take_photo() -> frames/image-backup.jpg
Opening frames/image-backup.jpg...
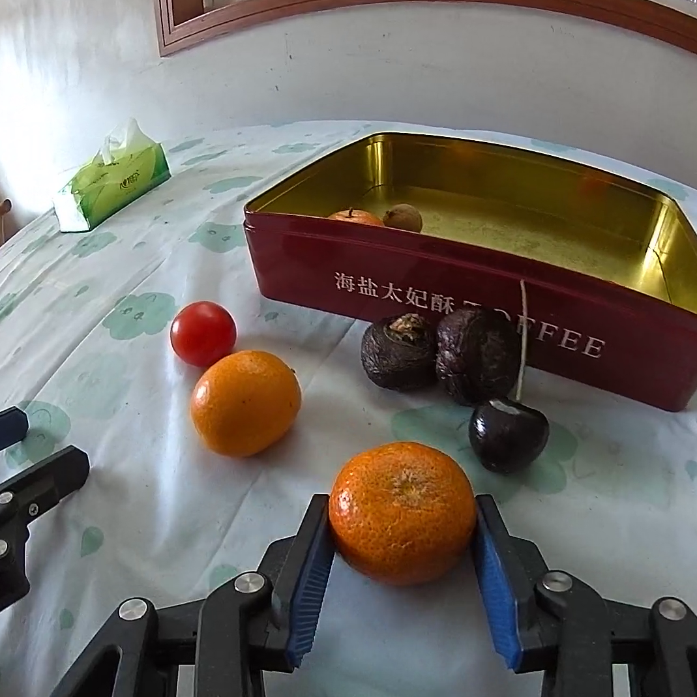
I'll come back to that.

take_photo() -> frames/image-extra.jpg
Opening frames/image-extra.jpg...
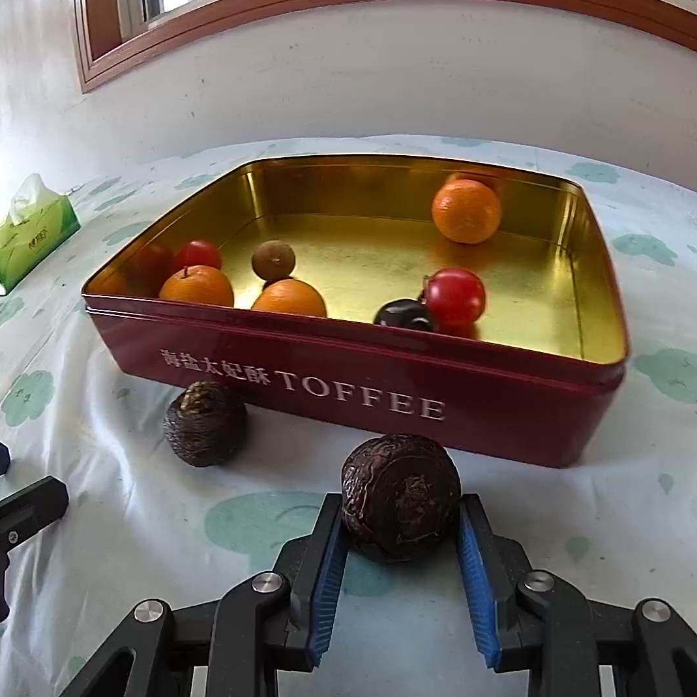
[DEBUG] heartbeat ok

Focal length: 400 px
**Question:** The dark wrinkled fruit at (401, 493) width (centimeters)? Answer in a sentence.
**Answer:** The width of the dark wrinkled fruit at (401, 493) is 3.3 centimetres.

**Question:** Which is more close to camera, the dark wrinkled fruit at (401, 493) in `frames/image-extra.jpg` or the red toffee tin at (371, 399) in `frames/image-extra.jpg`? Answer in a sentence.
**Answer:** The dark wrinkled fruit at (401, 493) in `frames/image-extra.jpg` and the red toffee tin at (371, 399) in `frames/image-extra.jpg` differ in depth, and the closer of them is the dark wrinkled fruit.

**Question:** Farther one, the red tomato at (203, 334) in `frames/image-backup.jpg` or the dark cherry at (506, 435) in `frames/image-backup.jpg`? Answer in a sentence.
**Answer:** Comparing the dark cherry at (506, 435) in `frames/image-backup.jpg` and the red tomato at (203, 334) in `frames/image-backup.jpg`, the more distant object is the red tomato.

